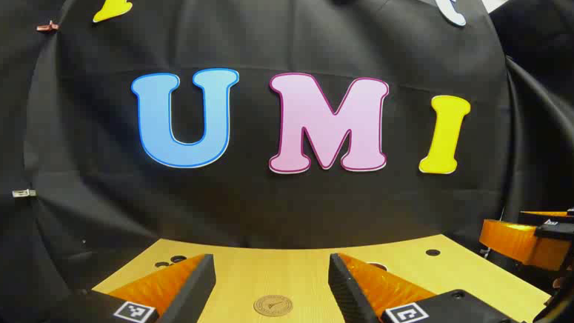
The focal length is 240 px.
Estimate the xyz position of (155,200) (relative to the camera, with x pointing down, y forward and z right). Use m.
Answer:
(0.145, 0.662, -0.413)

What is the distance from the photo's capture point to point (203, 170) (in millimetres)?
660

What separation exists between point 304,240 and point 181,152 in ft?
1.617

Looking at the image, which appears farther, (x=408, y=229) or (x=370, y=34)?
(x=408, y=229)

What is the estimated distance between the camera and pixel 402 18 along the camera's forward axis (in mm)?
601

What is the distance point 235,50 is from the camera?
60.5 cm

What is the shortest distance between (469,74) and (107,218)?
1422 mm

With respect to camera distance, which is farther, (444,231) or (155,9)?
(444,231)

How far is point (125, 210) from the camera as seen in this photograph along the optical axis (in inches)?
25.23

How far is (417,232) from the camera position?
0.734m

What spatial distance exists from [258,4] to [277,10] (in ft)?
0.228

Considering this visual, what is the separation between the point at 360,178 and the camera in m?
0.705

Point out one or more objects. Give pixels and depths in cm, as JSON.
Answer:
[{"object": "round coaster", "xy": [273, 305], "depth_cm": 45.0}]

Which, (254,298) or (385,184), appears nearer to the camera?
(254,298)

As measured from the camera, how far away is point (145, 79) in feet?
1.892

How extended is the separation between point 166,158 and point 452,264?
2.969 ft

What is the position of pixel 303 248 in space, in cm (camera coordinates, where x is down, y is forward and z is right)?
(33.2, 74.9, 5.7)

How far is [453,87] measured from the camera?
0.652 m
